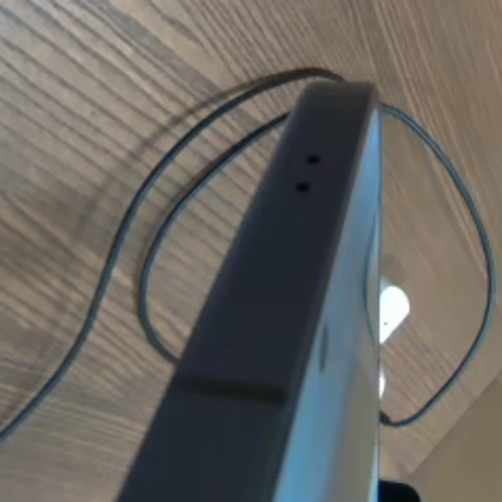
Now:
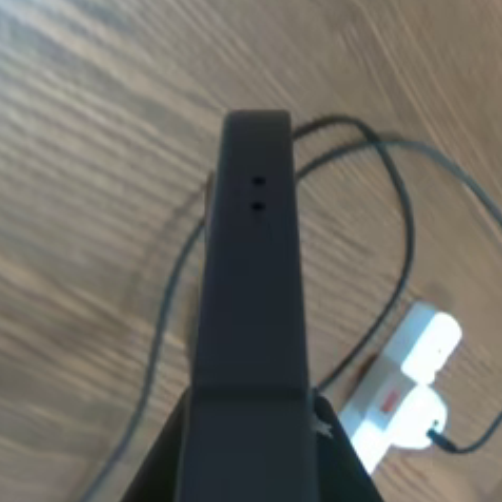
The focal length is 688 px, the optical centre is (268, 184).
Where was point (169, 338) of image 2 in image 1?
[118, 274]
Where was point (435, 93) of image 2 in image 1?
[419, 62]
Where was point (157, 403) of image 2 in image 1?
[97, 340]
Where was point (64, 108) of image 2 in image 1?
[37, 11]
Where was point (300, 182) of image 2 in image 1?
[271, 131]
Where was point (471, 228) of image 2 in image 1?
[433, 206]
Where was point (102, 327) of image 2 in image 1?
[49, 253]
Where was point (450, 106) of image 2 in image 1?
[432, 78]
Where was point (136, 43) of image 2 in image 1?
out of view
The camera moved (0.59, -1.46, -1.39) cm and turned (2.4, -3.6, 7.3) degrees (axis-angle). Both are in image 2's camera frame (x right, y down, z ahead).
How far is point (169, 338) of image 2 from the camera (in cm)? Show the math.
Match in image 1: (118, 274)
Lens distortion: small
Without the rotation = (118, 274) rotated by (-2.4, 3.6, -7.3) degrees = (176, 318)
Shift in y = 318 - 338 = -20 px
Pixels from centre = 318 - 184 = 134 px
Depth = (focal length · move down - pixels from centre · move ahead) / shift = (688 · (-1.46) - 134 · (-1.39)) / (-20) = (-1004.48 - (-186.26)) / (-20) = -818.22 / (-20) = 40.9 cm
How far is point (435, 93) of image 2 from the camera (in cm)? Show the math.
Match in image 1: (419, 62)
Lens distortion: small
Without the rotation = (419, 62) rotated by (-2.4, 3.6, -7.3) degrees = (448, 69)
Shift in y = 69 - 93 = -24 px
Pixels from centre = 69 - 184 = -115 px
Depth = (focal length · move down - pixels from centre · move ahead) / shift = (688 · (-1.46) - (-115) · (-1.39)) / (-24) = (-1004.48 - 159.85) / (-24) = -1164.33 / (-24) = 48.5 cm
